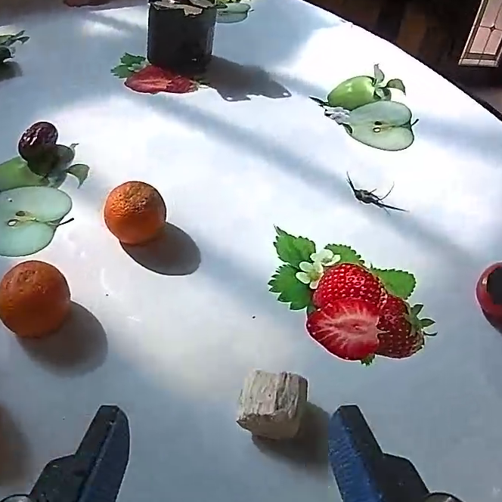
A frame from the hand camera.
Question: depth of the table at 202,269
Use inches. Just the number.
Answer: 9.0

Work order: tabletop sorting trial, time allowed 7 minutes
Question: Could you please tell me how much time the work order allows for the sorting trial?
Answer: 7 minutes

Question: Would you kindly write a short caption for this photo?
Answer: A gripper hovers above a sunlit, fruit-patterned tabletop with small objects on it.

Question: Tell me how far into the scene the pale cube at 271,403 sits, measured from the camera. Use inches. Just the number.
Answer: 6.4

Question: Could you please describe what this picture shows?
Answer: A gripper's two jaws reach over a white table printed with fruit pictures, on which sit round orange fruits, a pale block, a dark pot and a few other small items.

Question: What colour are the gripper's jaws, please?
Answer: Dark blue and black

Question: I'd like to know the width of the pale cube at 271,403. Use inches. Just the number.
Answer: 1.0

